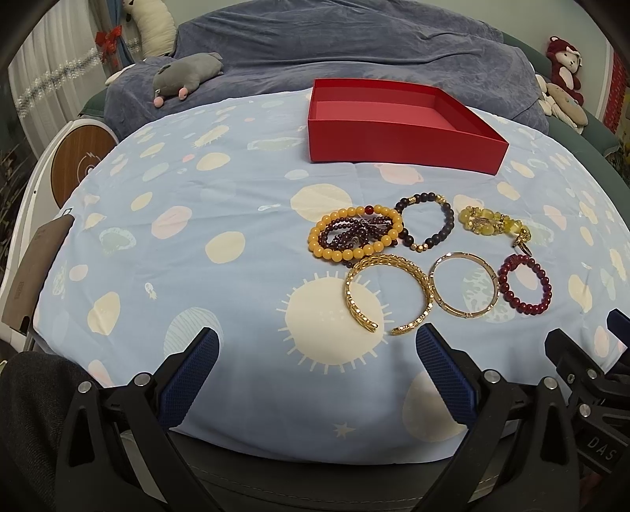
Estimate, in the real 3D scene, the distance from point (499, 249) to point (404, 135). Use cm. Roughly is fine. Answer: approx 14 centimetres
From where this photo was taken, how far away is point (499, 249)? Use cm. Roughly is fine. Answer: That's 17 centimetres.
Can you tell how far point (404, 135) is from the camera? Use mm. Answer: It's 214 millimetres away.
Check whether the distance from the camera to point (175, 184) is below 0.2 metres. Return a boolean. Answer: False
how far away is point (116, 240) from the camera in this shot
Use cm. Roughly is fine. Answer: Close to 20 centimetres.
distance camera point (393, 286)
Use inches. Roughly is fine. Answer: Depth: 6 inches.
